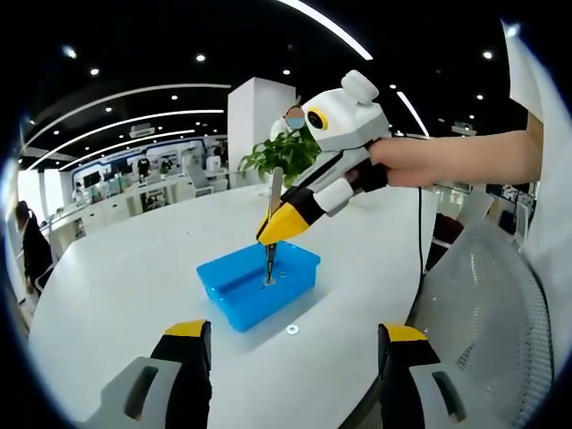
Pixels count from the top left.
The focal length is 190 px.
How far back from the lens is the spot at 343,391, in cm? 14.1 cm
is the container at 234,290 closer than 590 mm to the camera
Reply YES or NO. YES
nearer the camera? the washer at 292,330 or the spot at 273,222 the spot at 273,222
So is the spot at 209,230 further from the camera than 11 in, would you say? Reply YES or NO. YES
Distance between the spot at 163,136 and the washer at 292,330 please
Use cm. 552.5 cm
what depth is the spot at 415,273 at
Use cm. 32.8 cm
